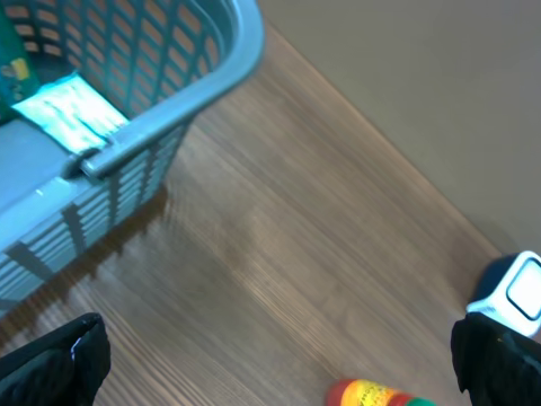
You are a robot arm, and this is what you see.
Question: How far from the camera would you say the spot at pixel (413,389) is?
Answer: approximately 500 mm

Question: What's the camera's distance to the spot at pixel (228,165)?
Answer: approximately 534 mm

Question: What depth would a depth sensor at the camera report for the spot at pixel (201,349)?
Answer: approximately 430 mm

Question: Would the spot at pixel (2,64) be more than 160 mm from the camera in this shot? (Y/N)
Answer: Y

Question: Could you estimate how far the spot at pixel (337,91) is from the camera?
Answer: approximately 667 mm

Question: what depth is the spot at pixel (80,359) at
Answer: approximately 86 mm

